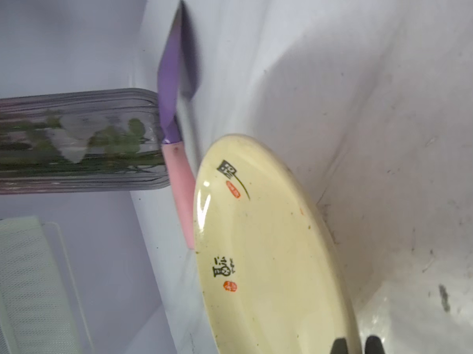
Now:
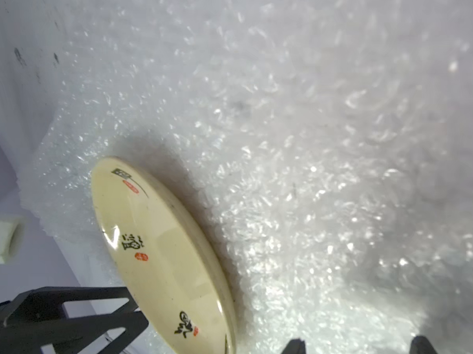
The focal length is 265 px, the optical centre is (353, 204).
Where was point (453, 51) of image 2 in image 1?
out of view
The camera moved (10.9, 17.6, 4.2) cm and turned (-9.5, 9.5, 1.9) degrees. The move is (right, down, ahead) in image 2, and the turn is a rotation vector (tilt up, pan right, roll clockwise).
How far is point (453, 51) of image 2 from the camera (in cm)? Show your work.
Same point in image 1: out of view, so can't triangulate
Depth by eye ≈ 6.6 cm
